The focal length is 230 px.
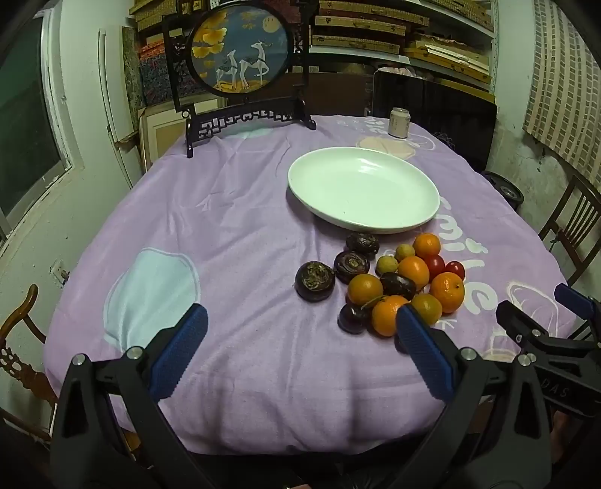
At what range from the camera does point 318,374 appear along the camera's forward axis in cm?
17.4

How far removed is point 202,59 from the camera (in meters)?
0.427

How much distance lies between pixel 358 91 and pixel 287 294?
1341mm

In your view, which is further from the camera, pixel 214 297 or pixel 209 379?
pixel 214 297

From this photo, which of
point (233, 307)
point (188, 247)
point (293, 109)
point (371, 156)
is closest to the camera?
point (233, 307)

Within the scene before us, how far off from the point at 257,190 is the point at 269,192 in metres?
0.022

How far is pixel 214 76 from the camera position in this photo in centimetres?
47.7

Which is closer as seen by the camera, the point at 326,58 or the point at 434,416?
the point at 434,416

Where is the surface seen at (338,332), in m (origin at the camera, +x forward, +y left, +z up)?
(0.207, -0.036, -0.089)

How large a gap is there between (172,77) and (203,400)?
0.666 meters

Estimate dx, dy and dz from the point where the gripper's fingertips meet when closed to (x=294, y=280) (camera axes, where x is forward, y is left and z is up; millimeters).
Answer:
(123, 6, -12)

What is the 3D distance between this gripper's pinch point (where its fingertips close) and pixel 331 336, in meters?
0.097

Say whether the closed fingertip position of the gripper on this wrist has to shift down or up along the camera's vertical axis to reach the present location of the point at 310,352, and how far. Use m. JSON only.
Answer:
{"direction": "down", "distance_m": 0.068}

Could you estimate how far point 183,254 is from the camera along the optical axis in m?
0.278

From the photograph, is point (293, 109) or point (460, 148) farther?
point (460, 148)

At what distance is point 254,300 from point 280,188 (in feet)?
0.729

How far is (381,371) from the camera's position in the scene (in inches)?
6.83

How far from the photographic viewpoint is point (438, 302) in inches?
7.81

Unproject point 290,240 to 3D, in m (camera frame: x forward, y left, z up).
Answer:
(0.301, 0.012, -0.003)

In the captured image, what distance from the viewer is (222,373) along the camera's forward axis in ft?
0.563

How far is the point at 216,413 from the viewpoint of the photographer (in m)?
0.145

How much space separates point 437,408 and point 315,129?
0.715 metres

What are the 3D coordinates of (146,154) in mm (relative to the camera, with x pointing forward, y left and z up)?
(1244, 1047, 572)

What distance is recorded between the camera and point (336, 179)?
1.334ft

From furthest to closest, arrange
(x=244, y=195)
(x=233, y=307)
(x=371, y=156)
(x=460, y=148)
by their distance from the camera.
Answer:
1. (x=460, y=148)
2. (x=371, y=156)
3. (x=244, y=195)
4. (x=233, y=307)

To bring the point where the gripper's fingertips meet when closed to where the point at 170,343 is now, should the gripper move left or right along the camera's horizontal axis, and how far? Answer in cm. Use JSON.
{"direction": "left", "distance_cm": 4.9}

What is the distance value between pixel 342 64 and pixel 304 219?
130.4cm
